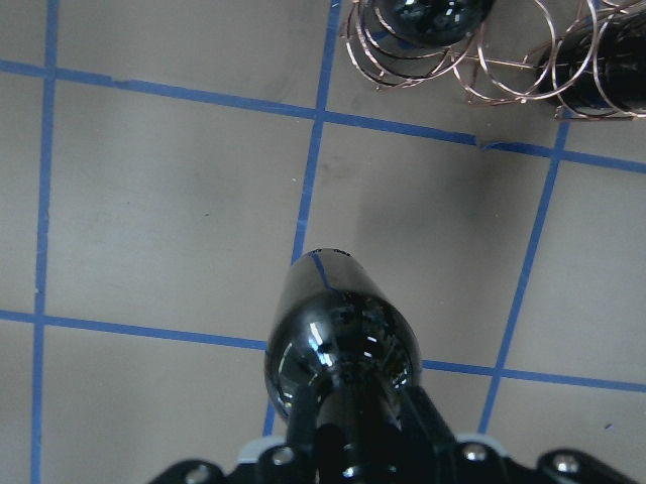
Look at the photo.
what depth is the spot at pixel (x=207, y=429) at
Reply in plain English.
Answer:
The spot at pixel (x=207, y=429) appears at a camera distance of 509 millimetres.
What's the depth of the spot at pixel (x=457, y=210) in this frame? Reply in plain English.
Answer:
The distance from the camera to the spot at pixel (x=457, y=210) is 468 millimetres.
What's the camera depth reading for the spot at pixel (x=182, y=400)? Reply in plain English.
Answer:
The spot at pixel (x=182, y=400) lies at roughly 499 millimetres from the camera.
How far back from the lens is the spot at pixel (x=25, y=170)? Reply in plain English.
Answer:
From the viewpoint of this photo, the spot at pixel (x=25, y=170) is 435 millimetres away.
